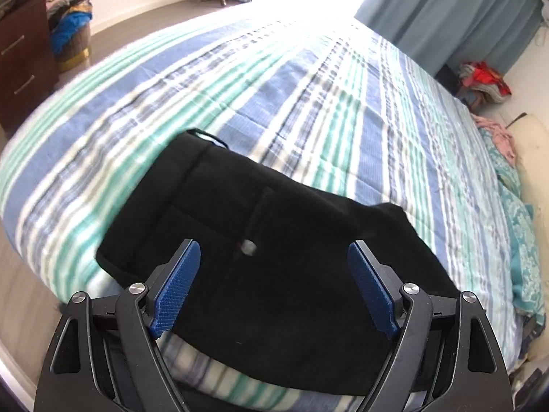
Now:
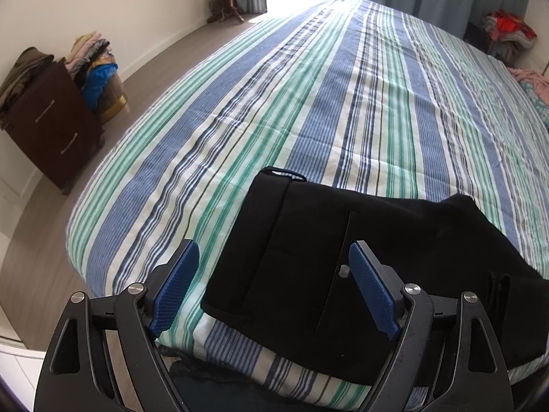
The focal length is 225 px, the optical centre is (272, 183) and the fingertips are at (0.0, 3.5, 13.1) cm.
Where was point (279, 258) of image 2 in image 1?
[180, 218]
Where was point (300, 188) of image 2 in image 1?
[219, 154]
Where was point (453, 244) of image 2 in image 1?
[377, 249]
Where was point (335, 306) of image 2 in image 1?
[235, 284]
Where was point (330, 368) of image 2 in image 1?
[227, 356]
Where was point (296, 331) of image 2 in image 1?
[191, 306]
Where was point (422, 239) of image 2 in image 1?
[342, 236]
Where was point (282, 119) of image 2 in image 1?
[224, 94]
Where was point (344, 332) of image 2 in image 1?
[243, 317]
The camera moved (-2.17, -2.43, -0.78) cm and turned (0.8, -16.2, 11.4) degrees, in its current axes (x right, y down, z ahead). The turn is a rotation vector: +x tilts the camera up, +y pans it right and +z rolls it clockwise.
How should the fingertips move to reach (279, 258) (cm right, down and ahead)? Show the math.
Match in image 1: (180, 218)
Lens distortion: small
With the camera's turn undone = (180, 218) rotated by (-0.8, 16.2, -11.4) degrees = (256, 229)
Parallax in y = 229 - 258 = -29 px
Pixels from centre = 229 - 183 = 46 px
Depth = (focal length * move down - pixels from centre * move ahead) / parallax = (225 * (-2.43) - 46 * (-0.78)) / (-29) = (-546.75 - (-35.88)) / (-29) = -510.87 / (-29) = 17.6 cm
Right of the camera ~ 0.5 cm
Down from the camera ~ 6.1 cm
Offset = (right, down, depth) - fingertips = (0.5, 6.1, 17.6) - (0.0, 3.5, 13.1) = (0.5, 2.6, 4.5) cm
Would the fingertips close on that exact spot? no
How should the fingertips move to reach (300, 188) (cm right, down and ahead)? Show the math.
Match in image 1: (219, 154)
Lens distortion: small
With the camera's turn undone = (219, 154) rotated by (-0.8, 16.2, -11.4) degrees = (279, 162)
Parallax in y = 162 - 188 = -26 px
Pixels from centre = 162 - 183 = -21 px
Depth = (focal length * move down - pixels from centre * move ahead) / parallax = (225 * (-2.43) - (-21) * (-0.78)) / (-26) = (-546.75 - 16.38) / (-26) = -563.13 / (-26) = 21.7 cm
Right of the camera = (x - centre x) * depth / focal length = (300 - 272) * 21.7 / 225 = 2.7 cm
Down from the camera = (y - centre y) * depth / focal length = (188 - 183) * 21.7 / 225 = 0.5 cm
Offset = (right, down, depth) - fingertips = (2.7, 0.5, 21.7) - (0.0, 3.5, 13.1) = (2.7, -3.0, 8.6) cm
Would the fingertips close on that exact spot? no
